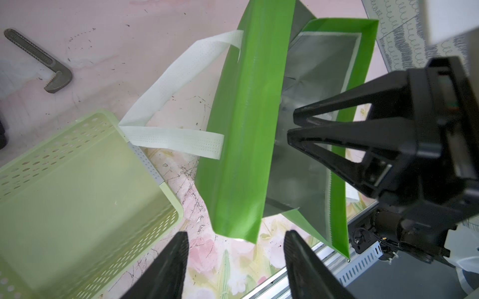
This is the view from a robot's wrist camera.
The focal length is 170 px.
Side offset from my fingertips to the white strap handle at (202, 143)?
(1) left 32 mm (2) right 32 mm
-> 1
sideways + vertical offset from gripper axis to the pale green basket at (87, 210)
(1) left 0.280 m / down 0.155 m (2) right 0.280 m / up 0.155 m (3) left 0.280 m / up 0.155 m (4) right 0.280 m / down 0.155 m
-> 1
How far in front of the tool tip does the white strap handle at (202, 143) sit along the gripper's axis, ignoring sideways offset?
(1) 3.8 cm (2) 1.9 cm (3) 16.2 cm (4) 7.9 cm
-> 4
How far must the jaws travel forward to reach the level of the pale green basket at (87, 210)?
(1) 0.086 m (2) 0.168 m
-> 2
